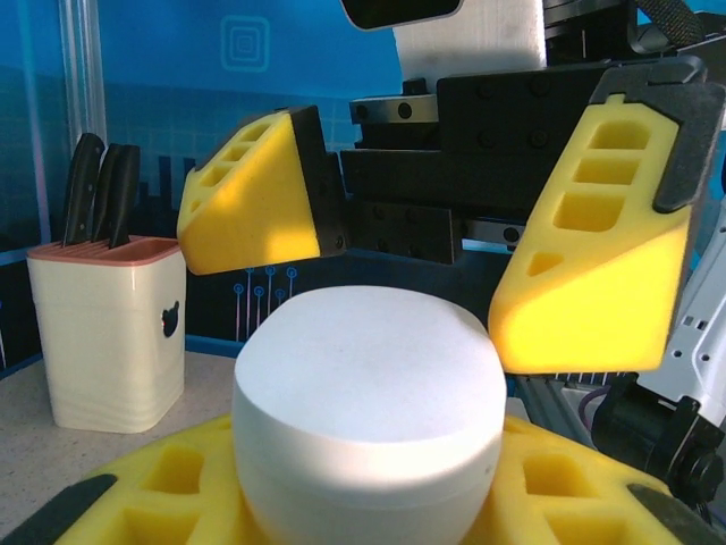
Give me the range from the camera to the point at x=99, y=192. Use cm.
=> I'd estimate 50.8 centimetres.
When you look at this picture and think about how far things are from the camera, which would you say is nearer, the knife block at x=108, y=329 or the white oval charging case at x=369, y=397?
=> Going with the white oval charging case.
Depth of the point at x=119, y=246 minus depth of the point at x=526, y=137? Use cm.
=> By about 36.9 centimetres.
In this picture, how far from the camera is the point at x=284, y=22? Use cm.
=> 64.1 centimetres.
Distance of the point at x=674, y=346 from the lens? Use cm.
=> 36.1 centimetres from the camera.
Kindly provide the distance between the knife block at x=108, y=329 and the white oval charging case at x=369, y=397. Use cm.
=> They're about 48.5 centimetres apart.
